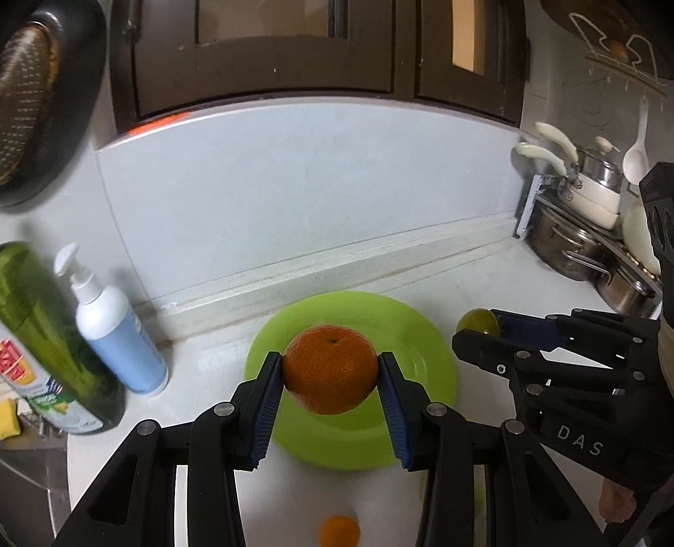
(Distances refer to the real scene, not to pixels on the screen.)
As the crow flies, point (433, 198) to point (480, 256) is 18 cm.
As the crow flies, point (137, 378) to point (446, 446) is 28 cm.
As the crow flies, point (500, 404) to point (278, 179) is 35 cm.
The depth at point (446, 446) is 6 cm.
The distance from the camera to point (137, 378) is 21 cm.
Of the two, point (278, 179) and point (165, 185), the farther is point (278, 179).
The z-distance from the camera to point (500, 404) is 24 cm.
